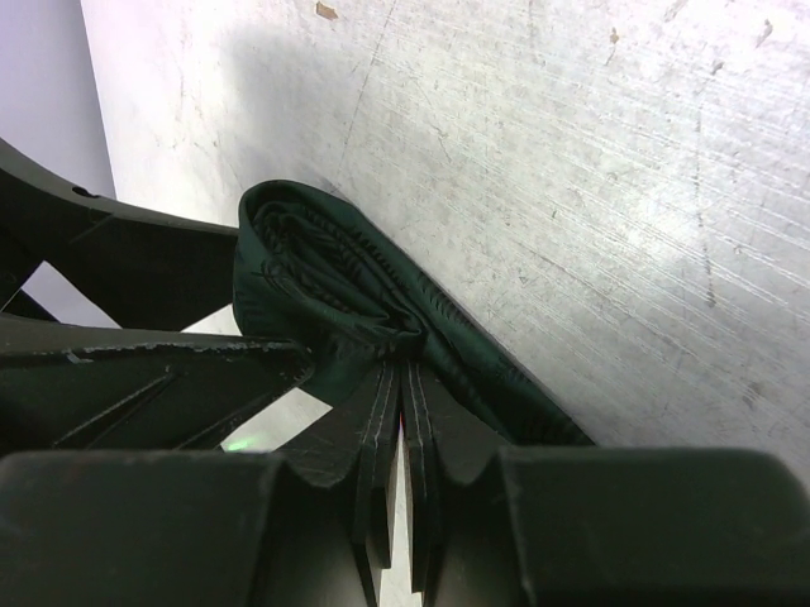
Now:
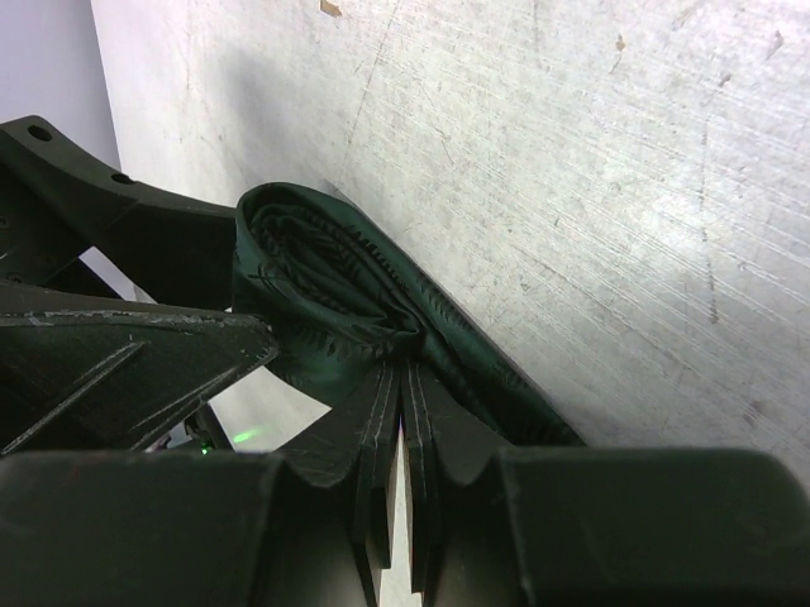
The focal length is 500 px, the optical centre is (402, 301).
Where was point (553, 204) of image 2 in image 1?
[551, 196]
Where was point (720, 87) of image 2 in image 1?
[713, 76]
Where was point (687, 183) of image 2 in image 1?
[683, 170]
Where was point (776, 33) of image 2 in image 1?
[765, 21]
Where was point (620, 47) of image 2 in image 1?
[614, 40]
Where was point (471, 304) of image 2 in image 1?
[470, 299]
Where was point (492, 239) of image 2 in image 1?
[490, 233]
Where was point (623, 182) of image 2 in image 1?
[619, 172]
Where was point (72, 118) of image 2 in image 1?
[63, 128]
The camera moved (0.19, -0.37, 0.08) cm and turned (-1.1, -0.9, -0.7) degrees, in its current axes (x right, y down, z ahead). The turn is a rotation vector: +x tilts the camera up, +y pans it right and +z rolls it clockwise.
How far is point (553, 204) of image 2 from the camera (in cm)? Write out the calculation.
Match in image 1: (551, 196)
Lens distortion: small
Corrected for the turn = (551, 196) rotated by (1.1, 0.9, 0.7) degrees = (562, 187)
Shift in y = 187 − 204 = -17 px
Pixels from centre = 187 − 301 = -114 px
Depth = (focal length × move down − pixels from centre × move ahead) / shift = (500 × (-0.37) − (-114) × 0.08) / (-17) = (-185 − (-9.12)) / (-17) = -175.88 / (-17) = 10.3 cm
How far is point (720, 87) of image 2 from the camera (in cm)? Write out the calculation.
Match in image 1: (713, 76)
Lens distortion: small
Corrected for the turn = (713, 76) rotated by (1.1, 0.9, 0.7) degrees = (730, 66)
Shift in y = 66 − 87 = -21 px
Pixels from centre = 66 − 301 = -235 px
Depth = (focal length × move down − pixels from centre × move ahead) / shift = (500 × (-0.37) − (-235) × 0.08) / (-21) = (-185 − (-18.8)) / (-21) = -166.2 / (-21) = 7.9 cm
